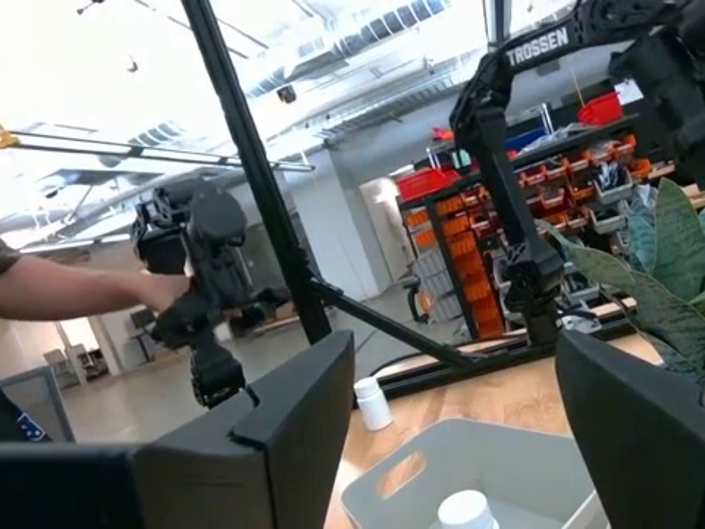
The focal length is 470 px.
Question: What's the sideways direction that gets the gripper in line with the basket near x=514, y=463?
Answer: Right

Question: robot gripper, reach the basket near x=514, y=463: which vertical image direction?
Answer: Down

